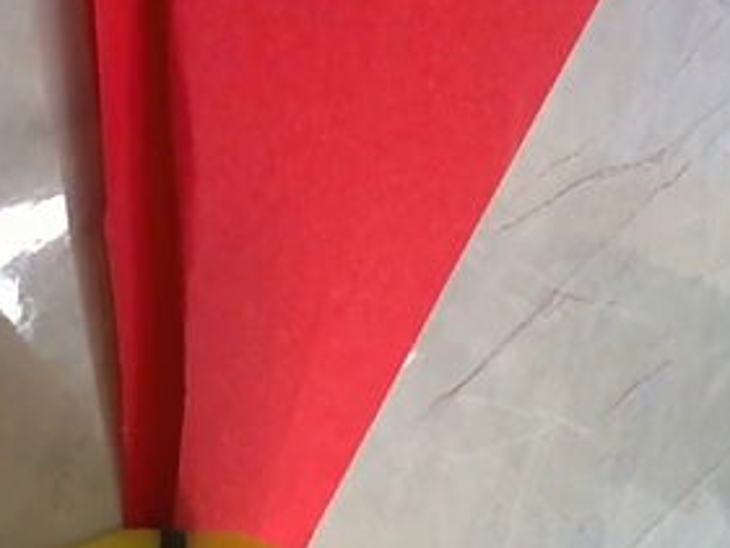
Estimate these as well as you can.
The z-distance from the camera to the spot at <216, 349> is 9.0 cm.
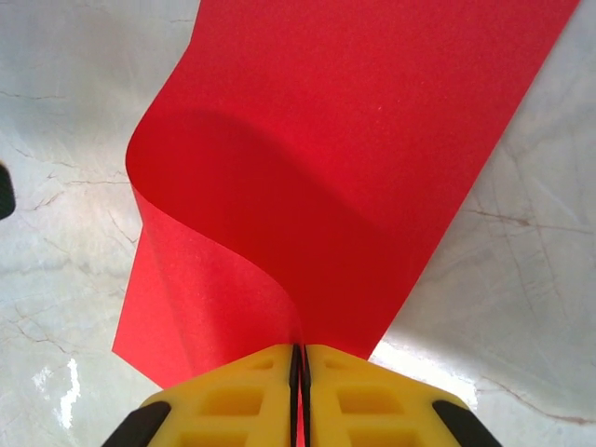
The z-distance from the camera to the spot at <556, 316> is 9.1 cm.
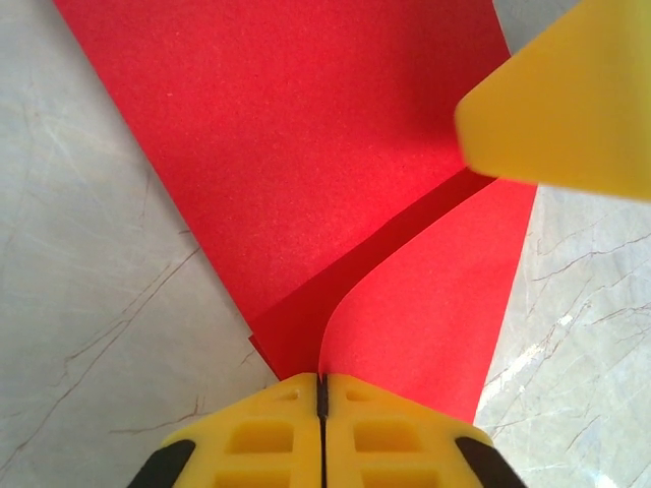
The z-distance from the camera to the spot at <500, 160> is 7.5 cm.
